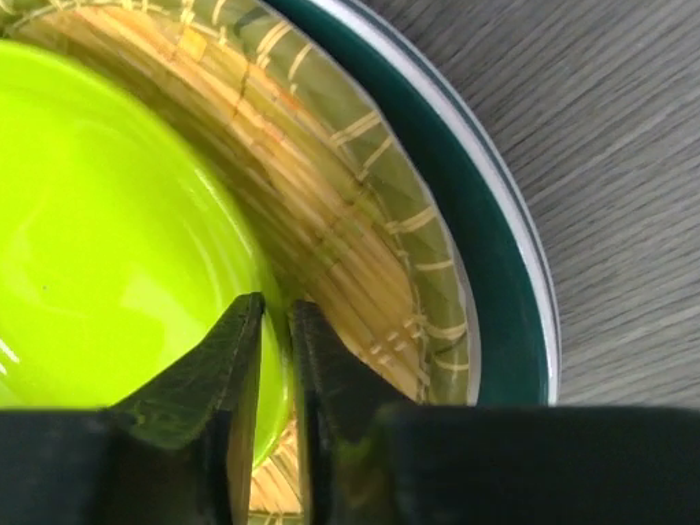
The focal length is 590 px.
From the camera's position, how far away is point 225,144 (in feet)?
0.44

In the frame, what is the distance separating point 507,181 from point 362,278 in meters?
0.04

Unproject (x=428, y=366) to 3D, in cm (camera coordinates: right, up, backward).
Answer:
(1.7, -2.3, -13.2)

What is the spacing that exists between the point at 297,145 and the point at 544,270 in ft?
0.18

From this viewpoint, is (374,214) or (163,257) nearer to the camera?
(374,214)

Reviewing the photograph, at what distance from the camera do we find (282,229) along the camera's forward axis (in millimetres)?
138

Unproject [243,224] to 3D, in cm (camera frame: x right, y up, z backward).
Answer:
(-2.5, 0.9, -13.4)

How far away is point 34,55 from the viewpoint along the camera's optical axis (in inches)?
5.03

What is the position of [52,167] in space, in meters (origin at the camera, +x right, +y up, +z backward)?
(-0.082, 0.026, -0.155)

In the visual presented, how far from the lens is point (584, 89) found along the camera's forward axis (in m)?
0.13

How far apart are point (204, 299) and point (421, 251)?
0.212ft

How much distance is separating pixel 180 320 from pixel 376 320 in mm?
61

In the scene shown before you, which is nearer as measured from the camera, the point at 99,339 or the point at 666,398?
the point at 666,398

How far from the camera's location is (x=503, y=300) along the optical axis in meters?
0.12

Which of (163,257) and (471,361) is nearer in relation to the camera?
(471,361)

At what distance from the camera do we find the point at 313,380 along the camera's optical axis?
92mm

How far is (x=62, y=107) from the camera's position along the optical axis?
140mm

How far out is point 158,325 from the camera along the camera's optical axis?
0.558ft

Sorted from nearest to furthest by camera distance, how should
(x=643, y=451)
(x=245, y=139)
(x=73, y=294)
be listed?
(x=643, y=451), (x=245, y=139), (x=73, y=294)

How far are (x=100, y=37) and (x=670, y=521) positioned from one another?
0.14 meters

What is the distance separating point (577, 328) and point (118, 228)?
0.398ft

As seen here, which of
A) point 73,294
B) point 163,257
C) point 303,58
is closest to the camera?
point 303,58

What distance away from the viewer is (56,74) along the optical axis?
5.13 inches
